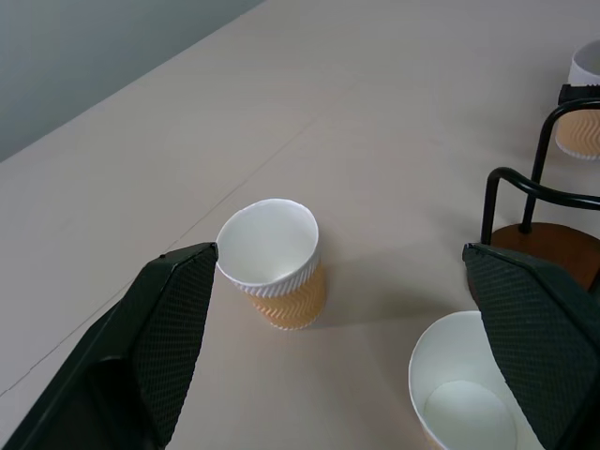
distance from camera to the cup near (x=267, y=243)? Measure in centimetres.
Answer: 28.7 cm
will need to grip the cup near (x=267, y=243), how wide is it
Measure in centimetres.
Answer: 6.4 cm
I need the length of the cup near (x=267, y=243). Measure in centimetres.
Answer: 10.0 cm
